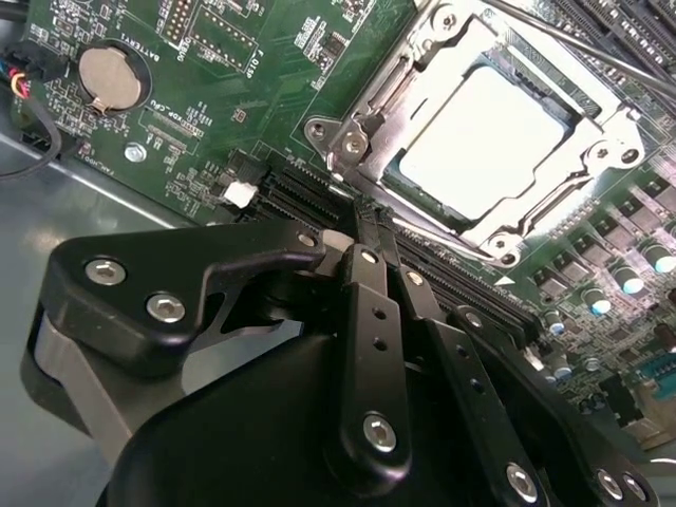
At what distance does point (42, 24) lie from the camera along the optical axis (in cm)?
13.3

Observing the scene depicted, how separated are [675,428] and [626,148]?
0.462 ft

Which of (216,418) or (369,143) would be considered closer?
(216,418)

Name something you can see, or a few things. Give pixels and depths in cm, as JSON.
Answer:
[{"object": "cpu cover", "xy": [424, 80], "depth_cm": 12.8}]

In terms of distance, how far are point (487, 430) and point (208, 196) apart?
132 mm

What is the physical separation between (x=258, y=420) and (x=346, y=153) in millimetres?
102

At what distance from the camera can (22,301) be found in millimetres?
208

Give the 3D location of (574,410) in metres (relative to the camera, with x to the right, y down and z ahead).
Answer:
(0.055, 0.036, 0.095)

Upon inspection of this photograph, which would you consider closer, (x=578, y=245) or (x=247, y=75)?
(x=247, y=75)

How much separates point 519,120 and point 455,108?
21 mm

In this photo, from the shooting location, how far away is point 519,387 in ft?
0.323

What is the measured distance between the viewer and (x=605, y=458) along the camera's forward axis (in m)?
0.082

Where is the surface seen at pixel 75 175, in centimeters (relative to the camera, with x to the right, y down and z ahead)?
(-9.8, -2.8, 15.6)

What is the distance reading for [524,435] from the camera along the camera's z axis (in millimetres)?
94

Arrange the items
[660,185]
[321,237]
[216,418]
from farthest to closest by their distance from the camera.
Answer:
[660,185]
[321,237]
[216,418]

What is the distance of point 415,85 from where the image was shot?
0.424 ft

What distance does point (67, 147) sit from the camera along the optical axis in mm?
149

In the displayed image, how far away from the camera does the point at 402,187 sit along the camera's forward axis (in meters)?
0.154
